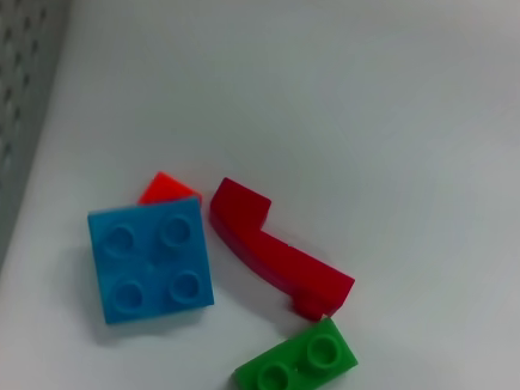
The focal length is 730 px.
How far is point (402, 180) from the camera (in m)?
0.224
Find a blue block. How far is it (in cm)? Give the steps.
Pixel: (153, 264)
Edge pixels: (142, 205), (160, 316)
Span in pixels = sqrt((160 - 142)**2 + (316 - 205)**2) = 112 px
Actual span ~ 3.1 cm
Distance = focal length * actual span / span in pixels = 730 * 3.1 / 112 = 20.2 cm
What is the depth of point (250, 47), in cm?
23.6
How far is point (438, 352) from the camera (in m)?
0.209
